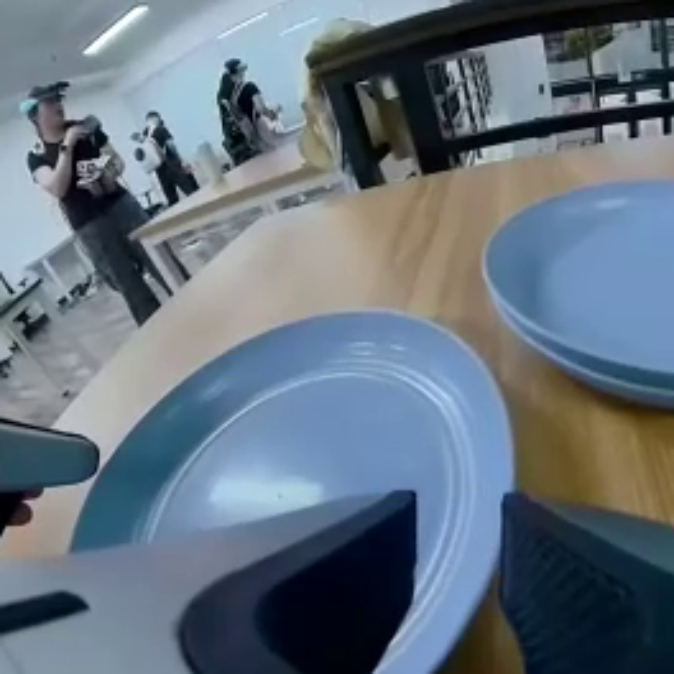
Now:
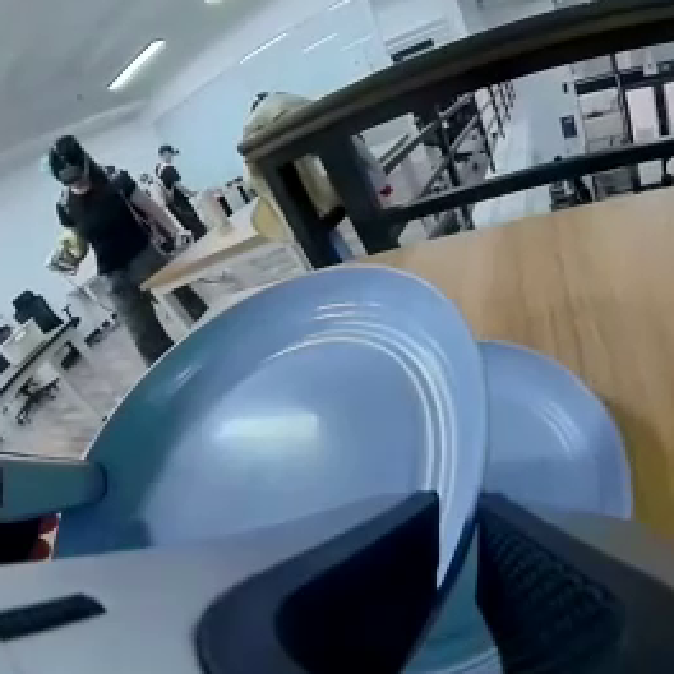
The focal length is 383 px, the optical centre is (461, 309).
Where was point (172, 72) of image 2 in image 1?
[150, 41]
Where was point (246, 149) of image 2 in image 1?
[314, 62]
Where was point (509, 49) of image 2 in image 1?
[594, 0]
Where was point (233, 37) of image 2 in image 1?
[216, 9]
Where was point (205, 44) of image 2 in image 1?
[187, 15]
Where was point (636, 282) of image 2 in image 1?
out of view
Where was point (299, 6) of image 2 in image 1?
out of view
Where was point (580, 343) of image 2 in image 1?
out of view
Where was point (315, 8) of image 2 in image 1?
out of view
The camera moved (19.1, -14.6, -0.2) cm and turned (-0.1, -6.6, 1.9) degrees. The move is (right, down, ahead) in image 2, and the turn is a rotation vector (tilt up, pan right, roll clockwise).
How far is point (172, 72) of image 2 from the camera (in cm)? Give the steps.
Match in image 1: (150, 41)
Lens distortion: too large to triangulate
Depth by eye ≈ 422.6 cm
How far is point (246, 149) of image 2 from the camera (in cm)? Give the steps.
Match in image 1: (314, 62)
Lens distortion: too large to triangulate
Depth by eye ≈ 63.6 cm
